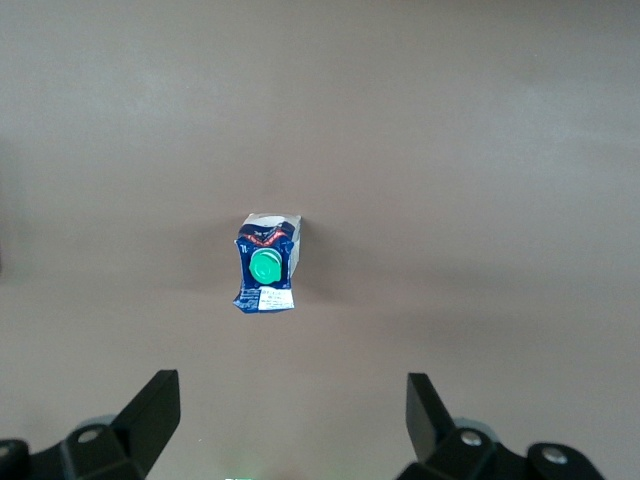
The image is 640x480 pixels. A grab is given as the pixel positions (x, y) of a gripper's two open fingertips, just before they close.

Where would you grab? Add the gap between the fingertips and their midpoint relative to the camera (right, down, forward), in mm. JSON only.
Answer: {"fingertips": [[234, 270], [301, 267]], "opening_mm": 71, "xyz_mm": [-58, 29, 410]}

